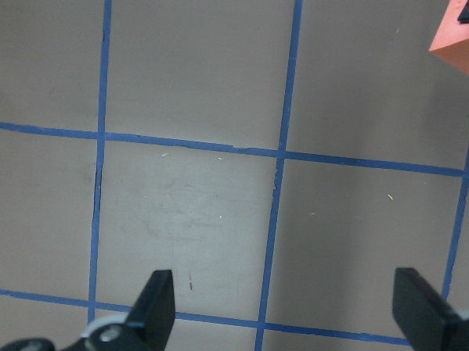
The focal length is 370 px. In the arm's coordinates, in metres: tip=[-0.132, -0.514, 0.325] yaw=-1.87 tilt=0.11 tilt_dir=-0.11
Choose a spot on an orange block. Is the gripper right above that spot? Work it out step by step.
Orange block: pixel (468, 46)
Where the gripper would land: (276, 190)
Offset right in the picture ~ 0.161 m
Offset up in the picture ~ 0.139 m
Picture right, in the arm's axes = (cos(yaw), sin(yaw)) = (cos(-1.87), sin(-1.87)) = (-0.295, -0.956)
Picture up, in the arm's axes = (-sin(yaw), cos(yaw)) = (0.956, -0.295)
Move = offset right * picture right + offset up * picture up = 0.161 * (-0.295, -0.956) + 0.139 * (0.956, -0.295) = (0.085, -0.195) m
Target = tip + move = (-0.132, -0.514) + (0.085, -0.195) = (-0.047, -0.709) m
Length of the move = sqrt(0.085**2 + (-0.195)**2) = 0.213 m
Lined up (within 0.02 m)? 0.213 >= 0.02, so no
